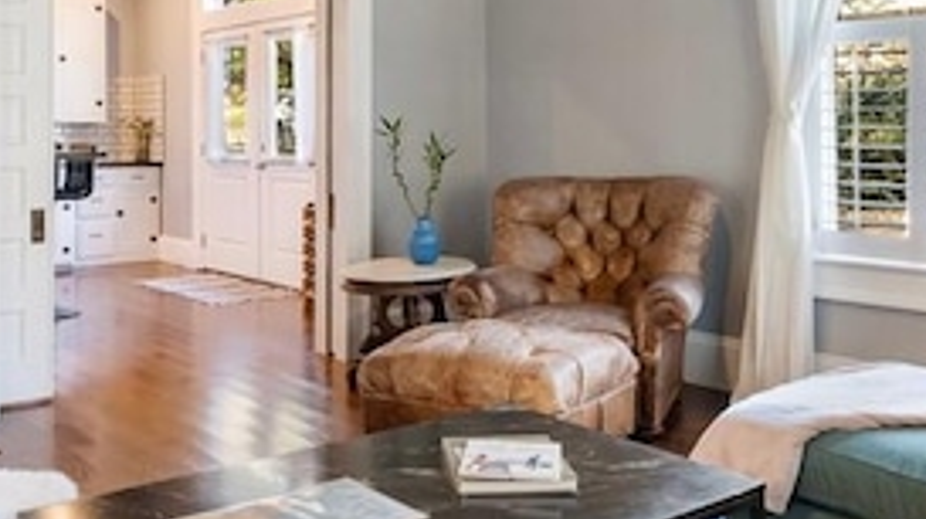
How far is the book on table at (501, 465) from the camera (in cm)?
210.9
